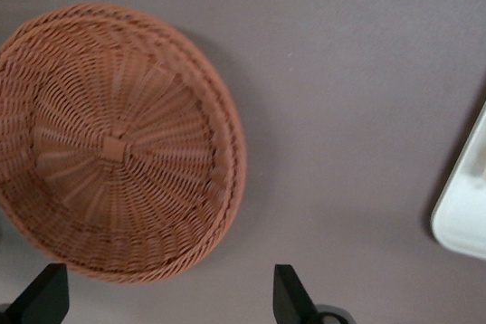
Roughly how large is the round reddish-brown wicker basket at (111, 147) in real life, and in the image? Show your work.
True span ≈ 28.9 cm
Opposite edges: (30, 21), (192, 264)
Span in pixels = √((192 − 30)² + (264 − 21)²) = 292 px
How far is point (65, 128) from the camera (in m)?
0.398
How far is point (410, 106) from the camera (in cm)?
34.1
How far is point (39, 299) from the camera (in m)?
0.121
